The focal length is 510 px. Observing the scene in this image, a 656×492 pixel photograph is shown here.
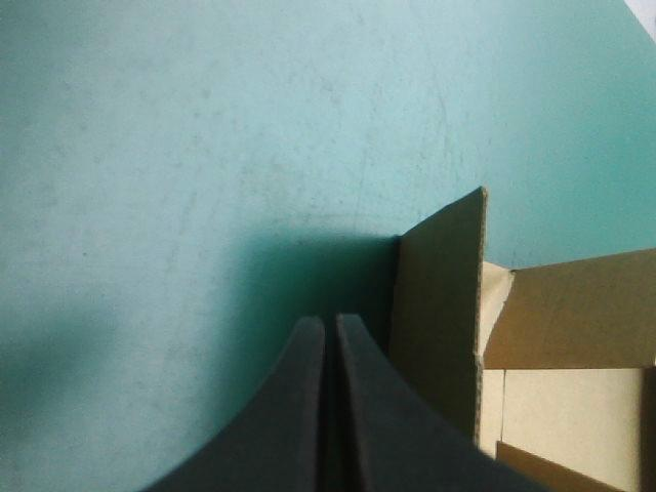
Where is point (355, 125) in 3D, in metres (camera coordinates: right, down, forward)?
(0.016, -0.048, 0.258)

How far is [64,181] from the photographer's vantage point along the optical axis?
16.8 cm

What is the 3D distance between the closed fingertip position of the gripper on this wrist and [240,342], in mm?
93

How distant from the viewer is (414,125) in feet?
0.95

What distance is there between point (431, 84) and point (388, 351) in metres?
0.16

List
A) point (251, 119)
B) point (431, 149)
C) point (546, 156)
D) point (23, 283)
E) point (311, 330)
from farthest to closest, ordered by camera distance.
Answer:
point (546, 156) > point (431, 149) > point (251, 119) > point (23, 283) > point (311, 330)

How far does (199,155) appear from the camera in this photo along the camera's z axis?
0.657 ft

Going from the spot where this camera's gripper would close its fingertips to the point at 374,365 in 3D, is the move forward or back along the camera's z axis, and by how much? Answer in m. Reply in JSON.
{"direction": "back", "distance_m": 0.028}

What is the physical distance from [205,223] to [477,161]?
0.645 ft

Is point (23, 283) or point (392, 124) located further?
point (392, 124)

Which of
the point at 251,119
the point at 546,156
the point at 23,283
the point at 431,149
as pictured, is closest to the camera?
the point at 23,283

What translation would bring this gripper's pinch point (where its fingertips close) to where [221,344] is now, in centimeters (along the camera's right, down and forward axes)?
(-4.2, 1.7, 7.9)

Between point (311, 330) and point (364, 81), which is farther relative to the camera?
point (364, 81)

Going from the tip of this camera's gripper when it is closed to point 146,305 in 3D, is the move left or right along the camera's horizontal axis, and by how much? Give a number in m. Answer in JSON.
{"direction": "left", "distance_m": 0.065}

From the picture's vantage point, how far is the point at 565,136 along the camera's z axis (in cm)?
40.7

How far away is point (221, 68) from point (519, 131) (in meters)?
0.24

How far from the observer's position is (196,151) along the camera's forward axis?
0.20 metres

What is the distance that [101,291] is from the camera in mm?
172

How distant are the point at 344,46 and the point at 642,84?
408 mm

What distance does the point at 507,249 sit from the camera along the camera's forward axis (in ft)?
1.11

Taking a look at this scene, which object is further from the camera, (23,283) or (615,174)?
(615,174)

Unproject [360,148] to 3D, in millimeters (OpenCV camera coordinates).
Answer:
(19, -37, 259)

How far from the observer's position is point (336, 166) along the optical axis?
0.813 feet

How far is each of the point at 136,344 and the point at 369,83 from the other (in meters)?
0.17

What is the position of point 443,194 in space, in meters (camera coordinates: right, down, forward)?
(0.071, -0.016, 0.301)

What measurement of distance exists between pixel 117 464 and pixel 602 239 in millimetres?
409

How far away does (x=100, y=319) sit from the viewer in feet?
0.56
